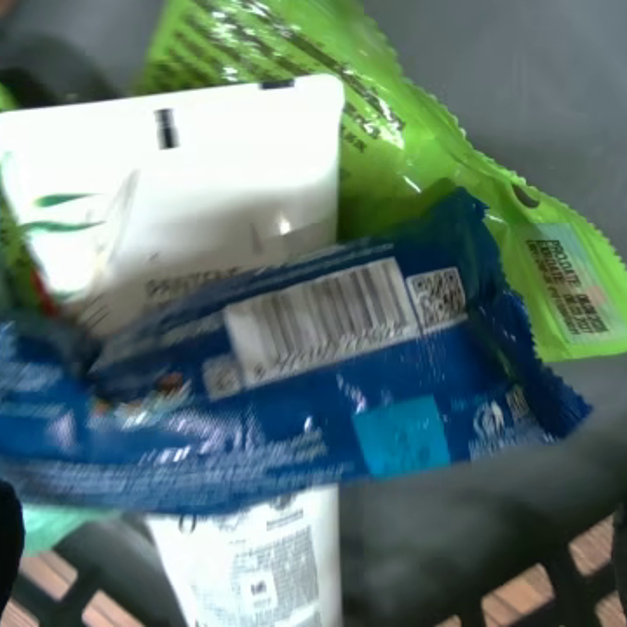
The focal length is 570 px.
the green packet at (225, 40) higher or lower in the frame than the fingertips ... Higher
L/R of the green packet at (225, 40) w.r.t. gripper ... Left
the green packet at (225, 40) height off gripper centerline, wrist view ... Up: 7 cm
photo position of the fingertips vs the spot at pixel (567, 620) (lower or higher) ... Higher
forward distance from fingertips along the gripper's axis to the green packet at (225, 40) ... 7 cm
